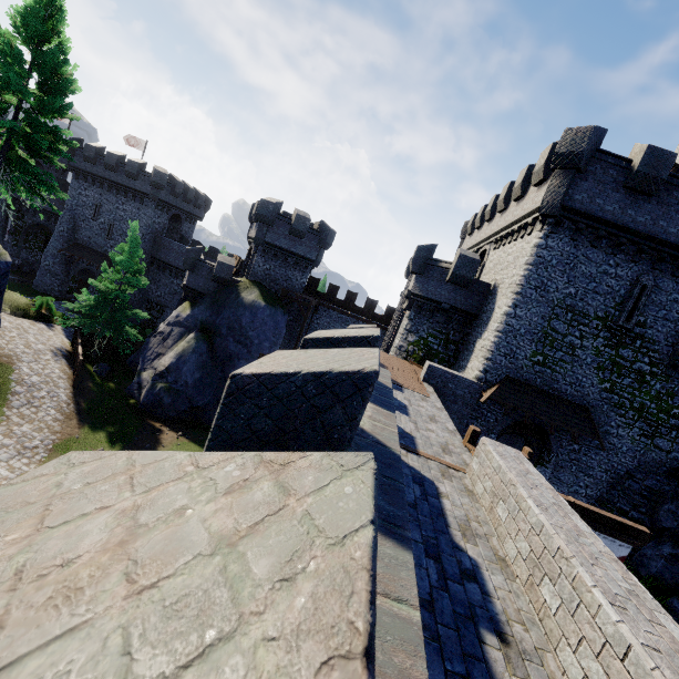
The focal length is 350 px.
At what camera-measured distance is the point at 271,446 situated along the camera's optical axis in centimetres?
315

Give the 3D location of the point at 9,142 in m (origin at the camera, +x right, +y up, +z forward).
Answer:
(-15.25, 9.11, 16.50)

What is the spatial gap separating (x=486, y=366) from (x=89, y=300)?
27.4 m

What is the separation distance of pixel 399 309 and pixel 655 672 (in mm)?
24590

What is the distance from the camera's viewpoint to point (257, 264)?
100 feet

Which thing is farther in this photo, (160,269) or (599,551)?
(160,269)

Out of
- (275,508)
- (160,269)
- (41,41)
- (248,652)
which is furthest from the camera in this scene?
(160,269)

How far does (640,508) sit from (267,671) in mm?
23780

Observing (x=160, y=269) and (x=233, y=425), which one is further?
(x=160, y=269)

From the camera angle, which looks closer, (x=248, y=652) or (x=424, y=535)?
(x=248, y=652)

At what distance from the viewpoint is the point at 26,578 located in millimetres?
790

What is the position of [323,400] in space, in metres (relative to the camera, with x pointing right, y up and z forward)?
(-0.14, -0.53, 3.09)

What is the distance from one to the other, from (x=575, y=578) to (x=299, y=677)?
5408 mm

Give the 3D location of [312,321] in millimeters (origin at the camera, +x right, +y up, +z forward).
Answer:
(-2570, 1713, 34179)

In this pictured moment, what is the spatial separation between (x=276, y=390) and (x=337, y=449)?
75 cm

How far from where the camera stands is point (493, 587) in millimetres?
5041

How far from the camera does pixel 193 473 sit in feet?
4.11

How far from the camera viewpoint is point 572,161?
16.2 meters

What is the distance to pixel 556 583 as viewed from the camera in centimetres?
462

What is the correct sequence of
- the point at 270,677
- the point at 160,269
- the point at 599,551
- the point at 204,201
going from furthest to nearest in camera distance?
1. the point at 204,201
2. the point at 160,269
3. the point at 599,551
4. the point at 270,677

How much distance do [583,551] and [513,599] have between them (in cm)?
118

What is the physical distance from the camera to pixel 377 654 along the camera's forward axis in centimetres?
166

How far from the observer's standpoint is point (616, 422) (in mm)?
17826
